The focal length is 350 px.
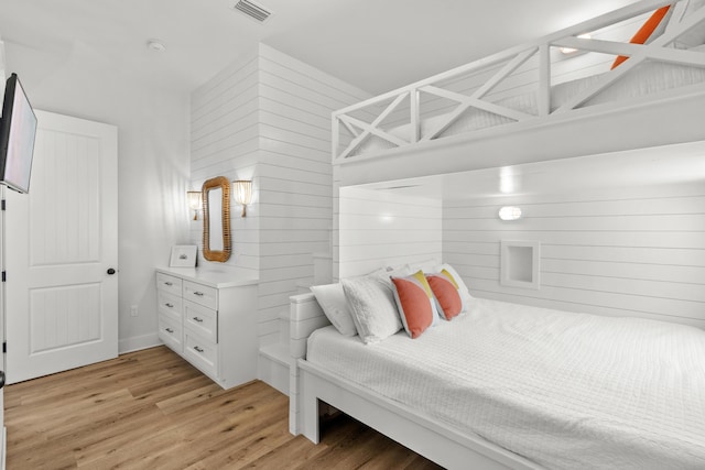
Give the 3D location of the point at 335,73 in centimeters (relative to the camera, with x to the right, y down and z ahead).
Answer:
(-17, -161, 344)

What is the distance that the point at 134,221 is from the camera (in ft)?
11.6

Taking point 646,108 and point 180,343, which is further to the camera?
point 180,343

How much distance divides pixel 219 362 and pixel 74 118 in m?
2.51

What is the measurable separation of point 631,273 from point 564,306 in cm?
50

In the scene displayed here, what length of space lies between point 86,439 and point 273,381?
117cm

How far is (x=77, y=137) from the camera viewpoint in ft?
10.1

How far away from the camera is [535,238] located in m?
2.85

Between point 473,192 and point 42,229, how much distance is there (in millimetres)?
3565

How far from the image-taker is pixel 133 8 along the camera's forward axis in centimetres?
243

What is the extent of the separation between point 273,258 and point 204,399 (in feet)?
3.85

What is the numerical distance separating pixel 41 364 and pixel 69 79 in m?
2.50

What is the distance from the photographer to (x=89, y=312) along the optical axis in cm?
314

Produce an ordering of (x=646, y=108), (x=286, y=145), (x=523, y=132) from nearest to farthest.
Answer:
1. (x=646, y=108)
2. (x=523, y=132)
3. (x=286, y=145)

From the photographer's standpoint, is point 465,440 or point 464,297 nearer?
point 465,440

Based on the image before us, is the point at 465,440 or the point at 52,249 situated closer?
the point at 465,440

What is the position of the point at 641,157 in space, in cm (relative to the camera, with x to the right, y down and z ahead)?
(118, -31, 141)

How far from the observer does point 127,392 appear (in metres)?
2.62

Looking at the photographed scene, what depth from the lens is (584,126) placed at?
1.40 meters

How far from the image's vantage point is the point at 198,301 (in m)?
2.87

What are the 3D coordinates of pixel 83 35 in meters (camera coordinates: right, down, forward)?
(-2.14, -1.59, 2.76)

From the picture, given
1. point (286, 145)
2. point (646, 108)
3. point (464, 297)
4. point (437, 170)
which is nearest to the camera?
point (646, 108)

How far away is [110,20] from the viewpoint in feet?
8.42
